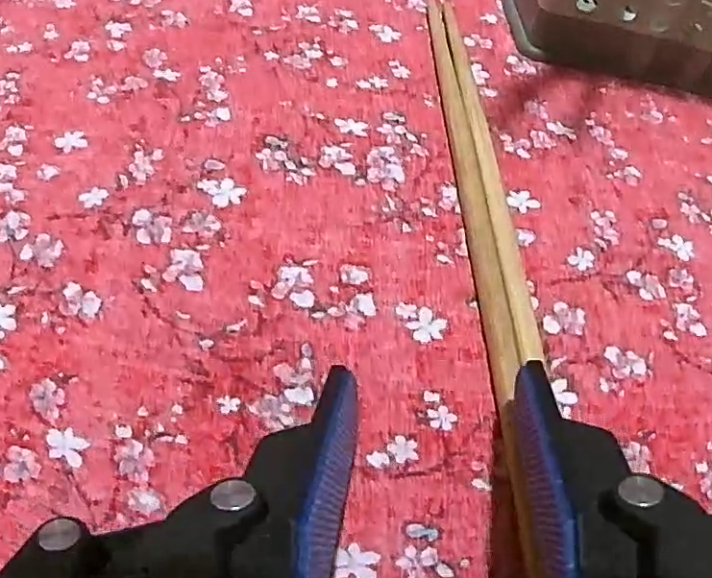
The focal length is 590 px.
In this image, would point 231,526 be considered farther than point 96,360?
No

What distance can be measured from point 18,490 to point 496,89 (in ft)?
0.67

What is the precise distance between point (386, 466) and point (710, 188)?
0.17 metres

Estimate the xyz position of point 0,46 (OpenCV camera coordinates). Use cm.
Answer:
(-14.9, -9.2, 19.5)

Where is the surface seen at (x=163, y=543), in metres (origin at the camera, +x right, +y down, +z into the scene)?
(-0.027, 0.035, 0.073)

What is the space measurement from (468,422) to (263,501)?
0.07 m

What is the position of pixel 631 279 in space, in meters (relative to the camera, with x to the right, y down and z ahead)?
(0.084, -0.002, 0.168)

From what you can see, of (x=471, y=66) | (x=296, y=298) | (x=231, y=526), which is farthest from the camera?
(x=471, y=66)

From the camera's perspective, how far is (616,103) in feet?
0.72

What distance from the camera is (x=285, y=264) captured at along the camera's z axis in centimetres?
15.7

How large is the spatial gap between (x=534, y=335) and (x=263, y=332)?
69 millimetres

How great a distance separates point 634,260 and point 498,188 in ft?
0.16

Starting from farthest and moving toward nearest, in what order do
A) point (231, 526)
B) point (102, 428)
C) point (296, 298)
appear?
point (296, 298)
point (102, 428)
point (231, 526)

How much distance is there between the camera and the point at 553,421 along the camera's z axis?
0.324 feet

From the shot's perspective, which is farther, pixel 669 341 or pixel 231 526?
pixel 669 341

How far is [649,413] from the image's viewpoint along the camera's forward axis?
0.14 meters

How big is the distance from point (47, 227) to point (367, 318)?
95 mm

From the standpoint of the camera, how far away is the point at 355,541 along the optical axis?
0.12m

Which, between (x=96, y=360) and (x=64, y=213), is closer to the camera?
(x=96, y=360)

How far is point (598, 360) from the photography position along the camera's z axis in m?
0.15

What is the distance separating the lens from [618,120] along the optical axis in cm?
21.3

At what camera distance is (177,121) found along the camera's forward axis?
182mm

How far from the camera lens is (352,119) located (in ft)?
0.63
